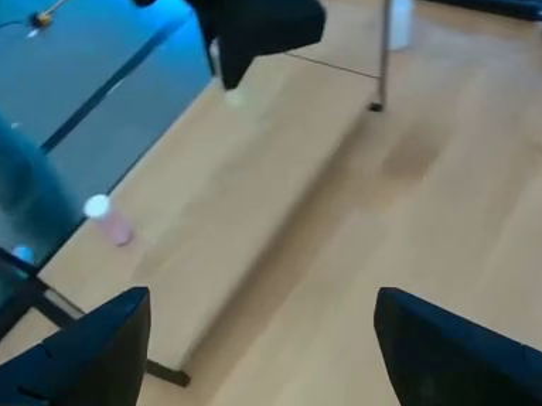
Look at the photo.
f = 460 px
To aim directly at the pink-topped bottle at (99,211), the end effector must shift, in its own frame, down.
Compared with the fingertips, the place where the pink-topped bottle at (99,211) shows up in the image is higher.
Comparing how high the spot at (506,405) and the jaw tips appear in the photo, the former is lower.
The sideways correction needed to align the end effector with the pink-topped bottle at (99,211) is 12.8 cm to the left.
